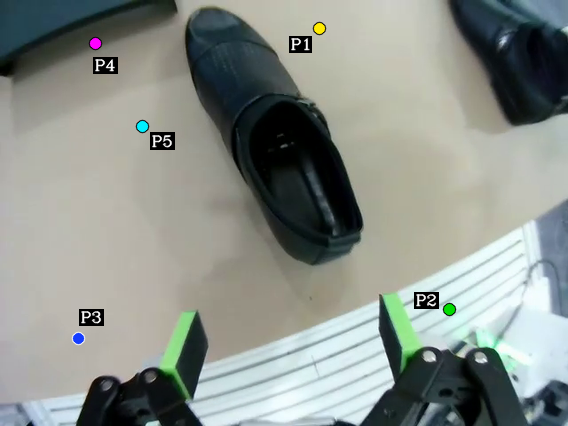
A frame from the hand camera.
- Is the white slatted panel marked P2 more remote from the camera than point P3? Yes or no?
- yes
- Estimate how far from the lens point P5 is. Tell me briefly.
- Looks like 28.6 cm.
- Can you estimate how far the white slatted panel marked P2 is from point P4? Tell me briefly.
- roughly 64.2 cm
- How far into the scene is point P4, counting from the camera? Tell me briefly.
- Close to 27.5 cm.
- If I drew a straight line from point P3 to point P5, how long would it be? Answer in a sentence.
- My estimate is 22.6 cm.
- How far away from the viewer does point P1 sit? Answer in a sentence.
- Its depth is about 32.1 cm.
